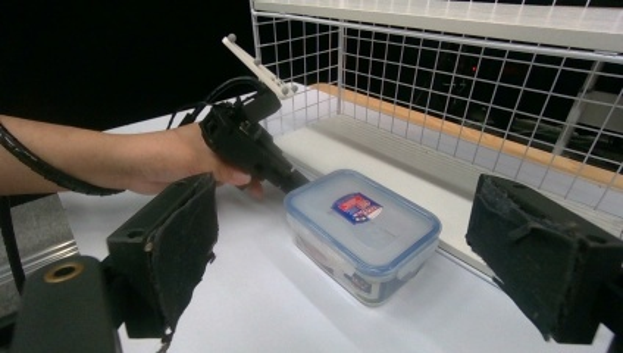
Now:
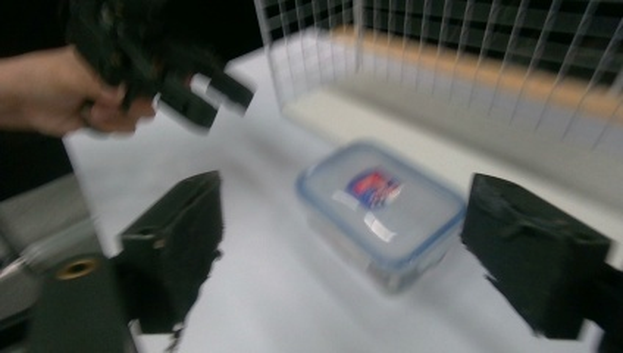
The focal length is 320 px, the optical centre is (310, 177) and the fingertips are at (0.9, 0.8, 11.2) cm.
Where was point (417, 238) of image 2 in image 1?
[397, 249]
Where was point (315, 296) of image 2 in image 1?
[299, 306]
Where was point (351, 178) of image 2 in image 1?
[337, 198]
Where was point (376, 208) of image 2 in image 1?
[361, 222]
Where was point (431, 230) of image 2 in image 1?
[409, 242]
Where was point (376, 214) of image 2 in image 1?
[361, 227]
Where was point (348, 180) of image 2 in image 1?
[334, 199]
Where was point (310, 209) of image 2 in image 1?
[300, 222]
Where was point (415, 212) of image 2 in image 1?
[394, 227]
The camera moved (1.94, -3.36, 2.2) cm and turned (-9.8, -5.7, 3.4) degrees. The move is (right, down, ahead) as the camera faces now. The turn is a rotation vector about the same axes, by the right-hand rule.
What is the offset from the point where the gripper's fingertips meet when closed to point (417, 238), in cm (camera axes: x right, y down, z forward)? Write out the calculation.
In image 1: (397, 249)
Lens distortion: small
Without the rotation = (397, 249) rotated by (9.8, 5.7, -3.4) degrees = (433, 188)
Shift in y = 188 - 238 = -50 px
Pixels from centre = 188 - 177 = 11 px
Depth = (focal length * move down - pixels from centre * move ahead) / shift = (320 * (-3.36) - 11 * 2.2) / (-50) = (-1075.2 - 24.2) / (-50) = -1099.4 / (-50) = 22.0 cm
Right of the camera = (x - centre x) * depth / focal length = (417 - 310) * 22.0 / 320 = 7.4 cm
Down from the camera = (y - centre y) * depth / focal length = (238 - 177) * 22.0 / 320 = 4.2 cm
Offset = (right, down, depth) - fingertips = (7.4, 4.2, 22.0) - (0.9, 0.8, 11.2) = (6.5, 3.4, 10.8) cm
Would closing now pinch that exact spot? no
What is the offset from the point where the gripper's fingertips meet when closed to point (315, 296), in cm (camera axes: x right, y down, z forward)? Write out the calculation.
In image 1: (299, 306)
Lens distortion: small
Without the rotation = (299, 306) rotated by (9.8, 5.7, -3.4) degrees = (336, 246)
Shift in y = 246 - 296 = -50 px
Pixels from centre = 246 - 177 = 69 px
Depth = (focal length * move down - pixels from centre * move ahead) / shift = (320 * (-3.36) - 69 * 2.2) / (-50) = (-1075.2 - 151.8) / (-50) = -1227 / (-50) = 24.5 cm
Right of the camera = (x - centre x) * depth / focal length = (315 - 310) * 24.5 / 320 = 0.4 cm
Down from the camera = (y - centre y) * depth / focal length = (296 - 177) * 24.5 / 320 = 9.1 cm
Offset = (right, down, depth) - fingertips = (0.4, 9.1, 24.5) - (0.9, 0.8, 11.2) = (-0.5, 8.3, 13.3) cm
Would closing now pinch that exact spot? no
